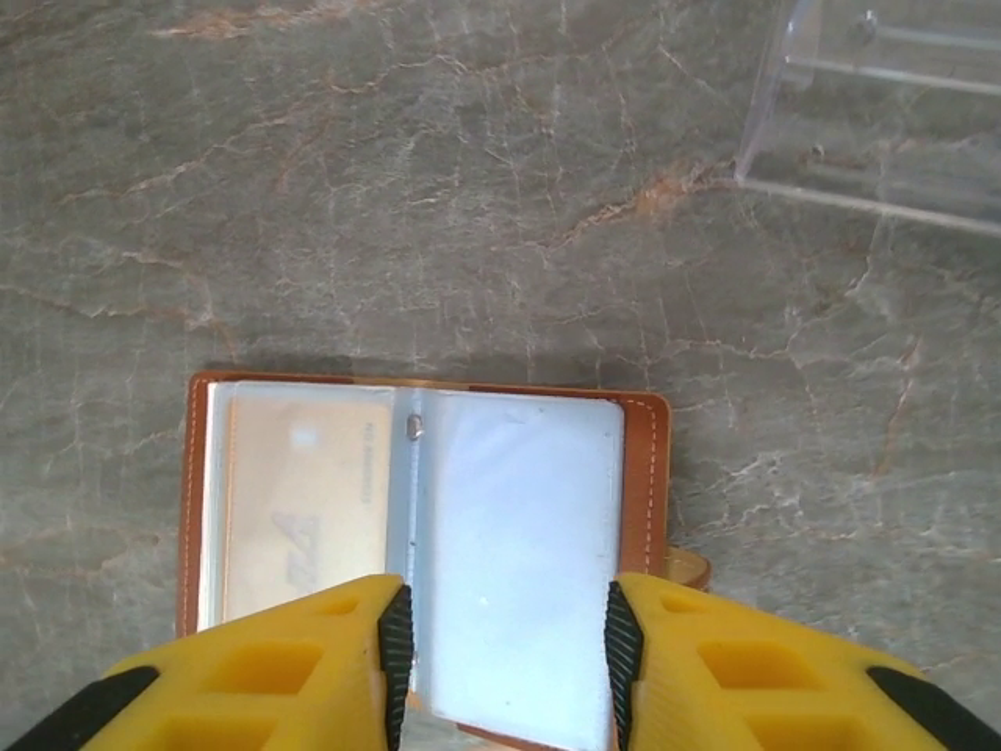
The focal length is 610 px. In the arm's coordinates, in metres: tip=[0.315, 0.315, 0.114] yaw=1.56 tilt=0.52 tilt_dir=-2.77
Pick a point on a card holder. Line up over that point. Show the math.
Card holder: at (516, 517)
Spot straight below the gripper: (565, 506)
Error right in the picture ≈ -0.014 m
Error up in the picture ≈ -0.004 m
Picture right, in the arm's axes = (cos(yaw), sin(yaw)) = (cos(1.56), sin(1.56)) = (0.011, 1.000)
Picture up, in the arm's axes = (-sin(yaw), cos(yaw)) = (-1.000, 0.011)
Move = error right · picture right + error up · picture up = -0.014 · (0.011, 1.000) + (-0.004) · (-1.000, 0.011) = (0.004, -0.014) m
New position = tip + move = (0.315, 0.315) + (0.004, -0.014) = (0.319, 0.301) m
Length of the move = √(0.004² + (-0.014)²) = 0.015 m
Lined up to begin with (within 0.02 m)? 0.015 < 0.02, so yes
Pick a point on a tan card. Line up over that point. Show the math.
Tan card: at (297, 501)
Spot straight below the gripper: (565, 506)
Error right in the picture ≈ -0.085 m
Error up in the picture ≈ -0.003 m
Picture right, in the arm's axes = (cos(yaw), sin(yaw)) = (cos(1.56), sin(1.56)) = (0.011, 1.000)
Picture up, in the arm's axes = (-sin(yaw), cos(yaw)) = (-1.000, 0.011)
Move = error right · picture right + error up · picture up = -0.085 · (0.011, 1.000) + (-0.003) · (-1.000, 0.011) = (0.002, -0.085) m
New position = tip + move = (0.315, 0.315) + (0.002, -0.085) = (0.317, 0.230) m
Length of the move = √(0.002² + (-0.085)²) = 0.085 m
Lined up to begin with (within 0.02 m)? 0.085 ≥ 0.02, so no
